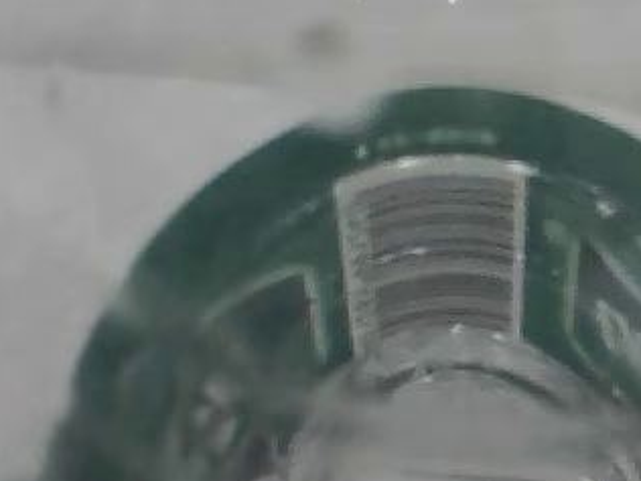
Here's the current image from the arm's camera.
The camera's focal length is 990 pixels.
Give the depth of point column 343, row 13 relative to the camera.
Depth: 368 mm.
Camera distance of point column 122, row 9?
Estimated at 387 mm.
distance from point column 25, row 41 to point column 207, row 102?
About 81 mm apart.
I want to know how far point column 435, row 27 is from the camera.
I'd estimate 360 mm.
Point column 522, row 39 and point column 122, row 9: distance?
It's about 152 mm.
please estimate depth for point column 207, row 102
About 364 mm.
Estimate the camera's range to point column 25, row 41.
Approximately 394 mm.
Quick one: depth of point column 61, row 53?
About 393 mm from the camera.
